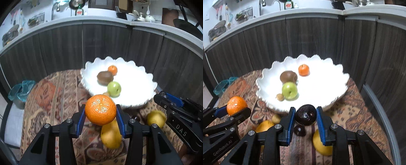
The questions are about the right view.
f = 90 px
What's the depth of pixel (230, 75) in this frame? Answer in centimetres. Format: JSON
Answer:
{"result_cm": 84.3}
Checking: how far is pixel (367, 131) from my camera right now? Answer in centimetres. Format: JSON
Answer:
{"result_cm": 15.8}
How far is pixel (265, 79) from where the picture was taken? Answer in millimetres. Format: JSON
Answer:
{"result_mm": 287}
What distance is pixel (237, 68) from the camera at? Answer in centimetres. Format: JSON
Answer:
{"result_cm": 78.7}
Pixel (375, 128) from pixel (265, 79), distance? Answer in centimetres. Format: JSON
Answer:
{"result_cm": 37.3}
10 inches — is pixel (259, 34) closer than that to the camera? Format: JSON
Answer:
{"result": false}
